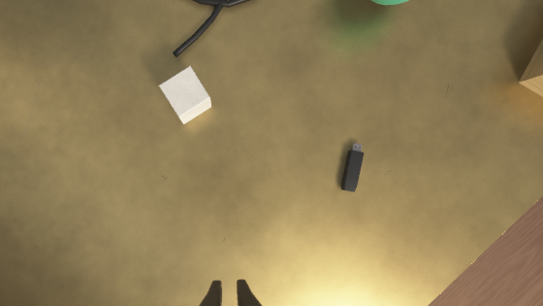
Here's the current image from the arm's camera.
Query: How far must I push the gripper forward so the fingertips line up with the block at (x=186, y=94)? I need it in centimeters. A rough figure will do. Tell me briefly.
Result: About 10 centimeters.
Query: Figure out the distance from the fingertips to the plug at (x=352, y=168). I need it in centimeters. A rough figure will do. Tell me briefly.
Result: Around 17 centimeters to the plug at (x=352, y=168).
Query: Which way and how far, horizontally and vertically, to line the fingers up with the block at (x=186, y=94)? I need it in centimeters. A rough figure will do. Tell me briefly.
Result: You'd go 3 centimeters to the left and 11 centimeters up.
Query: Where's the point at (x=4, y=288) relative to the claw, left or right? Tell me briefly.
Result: Left.
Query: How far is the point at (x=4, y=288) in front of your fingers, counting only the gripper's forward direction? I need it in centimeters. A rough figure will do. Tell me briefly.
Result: About 12 centimeters, forward only.
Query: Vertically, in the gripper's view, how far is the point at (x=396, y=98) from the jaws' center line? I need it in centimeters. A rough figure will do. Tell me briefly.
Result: Move 12 centimeters up.
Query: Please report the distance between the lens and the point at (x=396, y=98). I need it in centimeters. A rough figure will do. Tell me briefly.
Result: Somewhere near 25 centimeters.
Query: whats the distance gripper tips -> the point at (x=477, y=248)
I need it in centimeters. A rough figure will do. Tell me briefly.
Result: About 27 centimeters.
